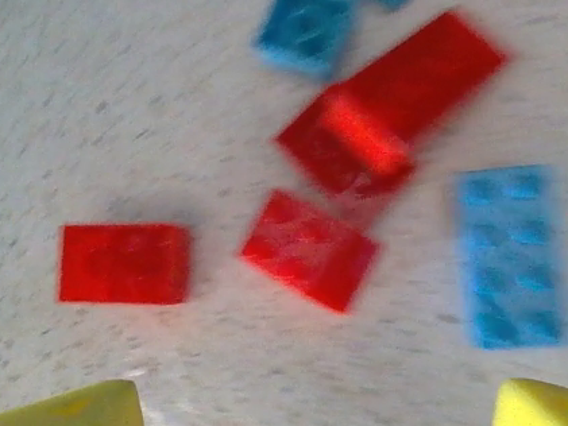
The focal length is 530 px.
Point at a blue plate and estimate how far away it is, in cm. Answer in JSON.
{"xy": [509, 256], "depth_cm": 18.4}
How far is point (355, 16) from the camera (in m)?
0.225
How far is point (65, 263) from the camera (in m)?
0.210
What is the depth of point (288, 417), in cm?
21.0
